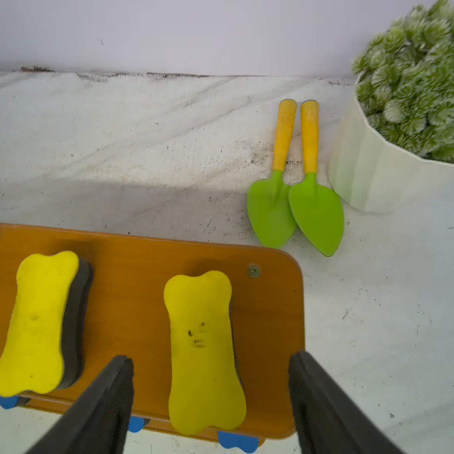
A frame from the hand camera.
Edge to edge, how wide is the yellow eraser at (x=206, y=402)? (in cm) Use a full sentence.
To grasp the yellow eraser at (x=206, y=402), the gripper must open about 3 cm.
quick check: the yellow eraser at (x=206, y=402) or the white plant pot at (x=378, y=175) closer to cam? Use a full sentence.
Of the yellow eraser at (x=206, y=402) and the white plant pot at (x=378, y=175), the one in front from the camera's view is the yellow eraser.
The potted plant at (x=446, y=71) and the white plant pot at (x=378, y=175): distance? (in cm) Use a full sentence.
A string stretched from the potted plant at (x=446, y=71) to the white plant pot at (x=378, y=175) would measure 9 cm.
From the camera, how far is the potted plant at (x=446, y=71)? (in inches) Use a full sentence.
Along the camera's viewing axis, the potted plant at (x=446, y=71) is 8 in out.
